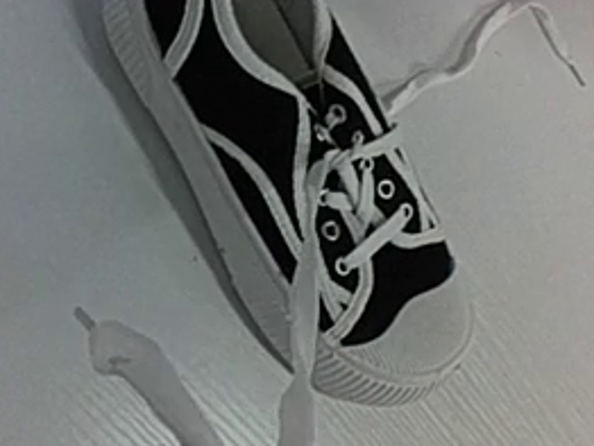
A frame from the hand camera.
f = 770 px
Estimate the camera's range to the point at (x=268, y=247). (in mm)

322

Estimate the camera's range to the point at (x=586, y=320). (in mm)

459

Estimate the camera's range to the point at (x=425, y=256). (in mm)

353

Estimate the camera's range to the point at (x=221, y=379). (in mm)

341

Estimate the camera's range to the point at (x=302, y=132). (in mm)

312

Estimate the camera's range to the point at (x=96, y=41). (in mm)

341

